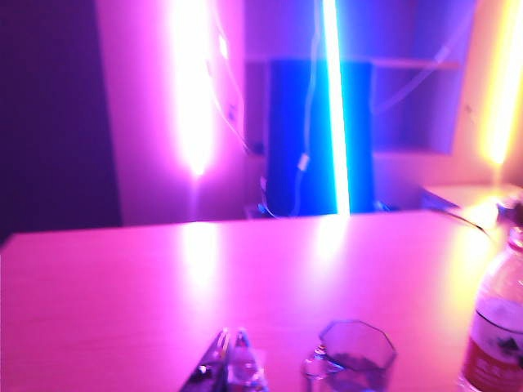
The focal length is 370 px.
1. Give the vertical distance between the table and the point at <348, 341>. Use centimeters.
8.5
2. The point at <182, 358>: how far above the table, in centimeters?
0.0
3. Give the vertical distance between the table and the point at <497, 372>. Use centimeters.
7.7
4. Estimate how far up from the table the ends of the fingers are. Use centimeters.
31.4
